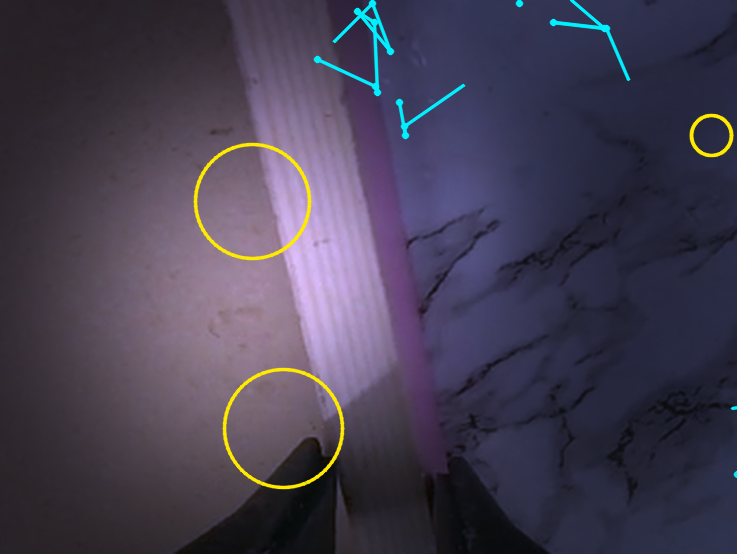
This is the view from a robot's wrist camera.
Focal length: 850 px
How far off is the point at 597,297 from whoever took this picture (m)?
Approximately 0.145 m.
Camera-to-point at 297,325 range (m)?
About 0.151 m.
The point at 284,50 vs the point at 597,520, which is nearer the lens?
Should be the point at 284,50.
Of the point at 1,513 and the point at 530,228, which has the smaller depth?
The point at 530,228 is closest.
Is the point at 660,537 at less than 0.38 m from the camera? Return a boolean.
True
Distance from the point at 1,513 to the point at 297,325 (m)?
I'd say 0.082 m.
